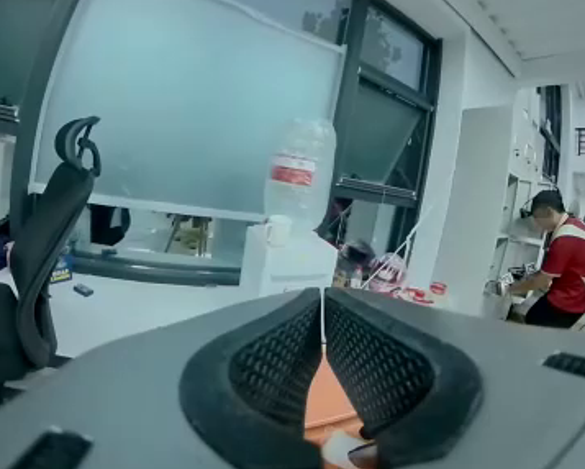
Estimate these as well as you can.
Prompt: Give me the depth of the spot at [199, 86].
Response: The camera is 1.11 m from the spot at [199, 86].

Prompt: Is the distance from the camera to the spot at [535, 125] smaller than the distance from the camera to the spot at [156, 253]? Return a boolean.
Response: false

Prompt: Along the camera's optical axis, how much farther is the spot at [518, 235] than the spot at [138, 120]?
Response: 0.36 m behind.

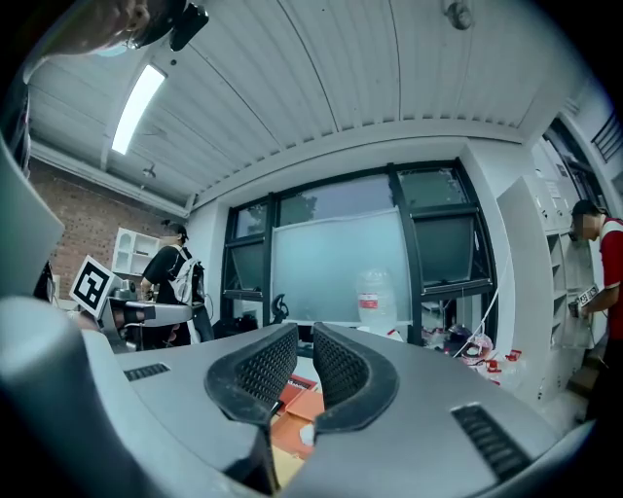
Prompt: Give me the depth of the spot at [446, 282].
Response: The camera is 1.20 m from the spot at [446, 282].

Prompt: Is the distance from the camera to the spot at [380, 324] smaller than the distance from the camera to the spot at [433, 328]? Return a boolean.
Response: true

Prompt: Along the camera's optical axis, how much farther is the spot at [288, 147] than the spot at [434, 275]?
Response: 0.36 m behind.

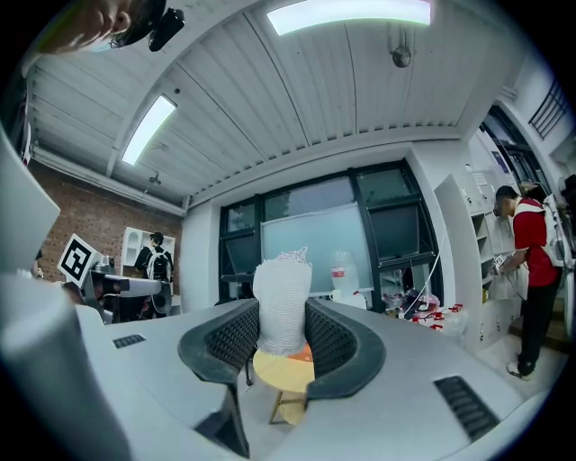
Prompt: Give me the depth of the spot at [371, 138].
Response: The camera is 1.50 m from the spot at [371, 138].

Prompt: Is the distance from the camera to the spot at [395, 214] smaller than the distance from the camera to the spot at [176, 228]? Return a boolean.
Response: true

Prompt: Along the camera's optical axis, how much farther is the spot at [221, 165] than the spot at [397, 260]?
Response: 0.56 m behind.

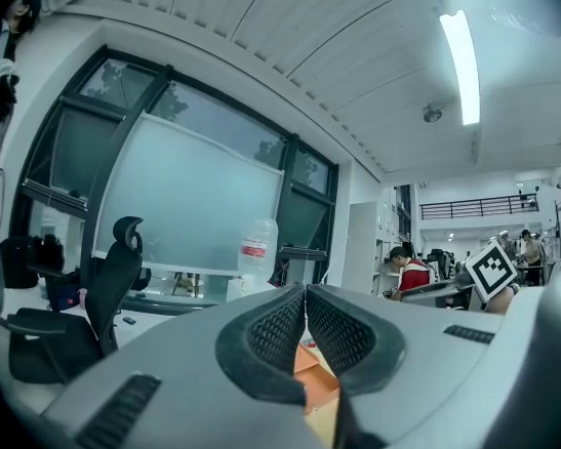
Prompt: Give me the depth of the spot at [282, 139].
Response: The camera is 1.82 m from the spot at [282, 139].

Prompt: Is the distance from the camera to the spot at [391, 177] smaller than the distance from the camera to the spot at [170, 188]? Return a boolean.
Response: false

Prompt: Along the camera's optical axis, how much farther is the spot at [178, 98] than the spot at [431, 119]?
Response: 0.26 m behind.

